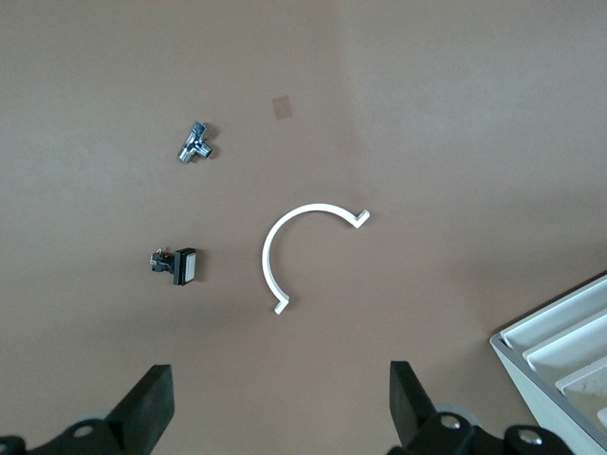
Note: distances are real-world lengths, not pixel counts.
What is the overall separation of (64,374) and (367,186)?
56.3 centimetres

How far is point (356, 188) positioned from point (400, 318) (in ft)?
0.68

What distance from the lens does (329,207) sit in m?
0.52

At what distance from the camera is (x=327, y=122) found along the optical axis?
517 mm

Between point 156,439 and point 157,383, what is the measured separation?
0.02 m

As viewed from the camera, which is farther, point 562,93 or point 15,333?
point 15,333

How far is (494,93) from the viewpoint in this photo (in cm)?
50.5

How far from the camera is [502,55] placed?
0.50 m

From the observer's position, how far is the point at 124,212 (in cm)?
54.3

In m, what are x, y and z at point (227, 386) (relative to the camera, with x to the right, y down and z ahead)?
(-0.126, 0.245, 0.580)

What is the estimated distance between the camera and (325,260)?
0.55 metres

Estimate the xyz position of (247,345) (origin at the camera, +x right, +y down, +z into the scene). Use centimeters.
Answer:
(-9.2, 17.7, 56.9)

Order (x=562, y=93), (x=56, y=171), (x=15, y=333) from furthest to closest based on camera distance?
1. (x=15, y=333)
2. (x=56, y=171)
3. (x=562, y=93)

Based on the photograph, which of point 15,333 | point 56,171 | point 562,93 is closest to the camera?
point 562,93

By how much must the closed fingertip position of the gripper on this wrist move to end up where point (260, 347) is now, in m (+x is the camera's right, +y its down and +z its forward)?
(-0.061, 0.117, 0.404)

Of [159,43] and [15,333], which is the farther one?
[15,333]

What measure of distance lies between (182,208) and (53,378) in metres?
0.35

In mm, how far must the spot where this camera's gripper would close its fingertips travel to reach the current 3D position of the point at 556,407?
396

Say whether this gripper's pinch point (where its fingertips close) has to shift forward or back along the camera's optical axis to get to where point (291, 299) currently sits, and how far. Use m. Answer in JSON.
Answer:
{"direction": "forward", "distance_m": 0.392}

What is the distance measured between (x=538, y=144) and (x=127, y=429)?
583 millimetres

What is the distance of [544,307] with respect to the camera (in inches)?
21.17

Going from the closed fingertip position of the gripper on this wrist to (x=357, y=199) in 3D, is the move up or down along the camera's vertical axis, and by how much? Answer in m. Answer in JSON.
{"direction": "up", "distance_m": 0.109}

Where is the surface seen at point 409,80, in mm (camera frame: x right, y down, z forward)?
(142, -210, 506)

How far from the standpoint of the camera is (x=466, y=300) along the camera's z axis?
1.803ft

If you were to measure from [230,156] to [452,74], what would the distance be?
33.0cm

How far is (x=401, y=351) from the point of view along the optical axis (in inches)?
22.20
